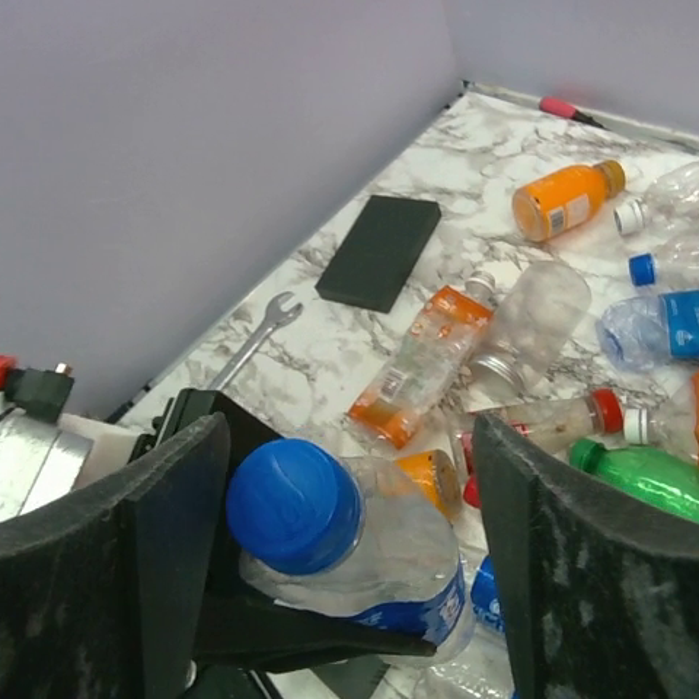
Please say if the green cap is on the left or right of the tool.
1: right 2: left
1
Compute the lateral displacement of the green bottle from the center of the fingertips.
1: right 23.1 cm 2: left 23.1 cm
1
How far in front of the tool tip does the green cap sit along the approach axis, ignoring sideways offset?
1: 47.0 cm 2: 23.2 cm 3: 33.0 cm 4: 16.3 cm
4
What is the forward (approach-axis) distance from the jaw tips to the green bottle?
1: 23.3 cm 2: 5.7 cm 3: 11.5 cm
3
